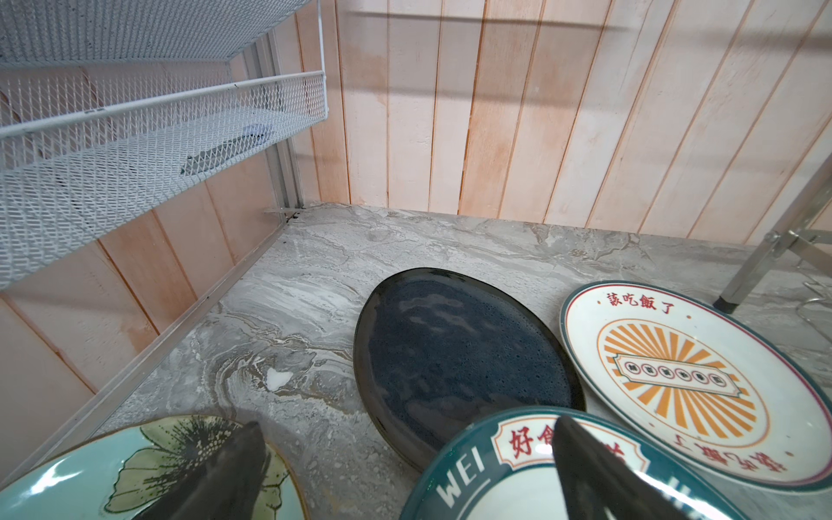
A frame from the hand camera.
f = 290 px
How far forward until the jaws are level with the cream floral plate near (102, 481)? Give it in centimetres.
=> Approx. 3.8cm.
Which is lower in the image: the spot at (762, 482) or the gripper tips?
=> The spot at (762, 482).
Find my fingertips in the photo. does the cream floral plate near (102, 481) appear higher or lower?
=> Lower.
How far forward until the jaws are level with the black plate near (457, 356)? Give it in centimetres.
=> Approx. 12.6cm.
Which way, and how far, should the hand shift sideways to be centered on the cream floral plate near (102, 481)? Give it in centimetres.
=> 17.4cm to the left.
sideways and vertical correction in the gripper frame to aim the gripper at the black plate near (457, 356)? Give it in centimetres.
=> 4.5cm to the right; 8.4cm down.
